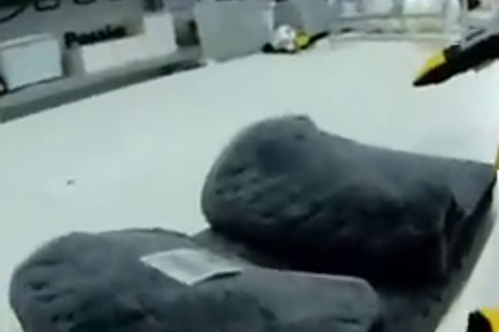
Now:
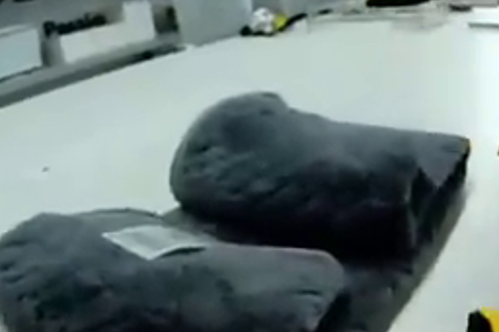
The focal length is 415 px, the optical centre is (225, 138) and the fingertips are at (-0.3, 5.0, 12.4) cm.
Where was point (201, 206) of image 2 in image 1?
[233, 228]
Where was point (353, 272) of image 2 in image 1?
[387, 298]
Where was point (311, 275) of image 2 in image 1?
[350, 303]
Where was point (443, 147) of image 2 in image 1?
[473, 175]
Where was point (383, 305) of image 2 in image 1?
[414, 331]
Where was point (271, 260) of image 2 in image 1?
[308, 287]
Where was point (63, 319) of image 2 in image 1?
out of view
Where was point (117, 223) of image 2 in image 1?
[152, 245]
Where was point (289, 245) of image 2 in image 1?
[324, 271]
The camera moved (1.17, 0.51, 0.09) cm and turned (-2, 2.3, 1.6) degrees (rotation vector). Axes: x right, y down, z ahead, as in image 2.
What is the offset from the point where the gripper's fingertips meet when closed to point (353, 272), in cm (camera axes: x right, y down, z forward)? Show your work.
Match in image 1: (387, 298)
Lens distortion: too large to triangulate
Estimated depth ≈ 19.5 cm
Right of the camera ≈ 6.5 cm
Down from the camera ≈ 6.7 cm
Offset = (right, down, depth) − fingertips = (6.5, 6.7, 19.5) − (-0.3, 5.0, 12.4) = (6.8, 1.7, 7.1) cm
Would closing now pinch that exact spot? no
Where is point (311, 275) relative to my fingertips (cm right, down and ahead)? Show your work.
Match in image 1: (350, 303)
Lens distortion: too large to triangulate
Estimated depth ≈ 16.0 cm
Right of the camera ≈ 3.5 cm
Down from the camera ≈ 5.6 cm
Offset = (right, down, depth) − fingertips = (3.5, 5.6, 16.0) − (-0.3, 5.0, 12.4) = (3.8, 0.6, 3.6) cm
Would closing now pinch that exact spot? no
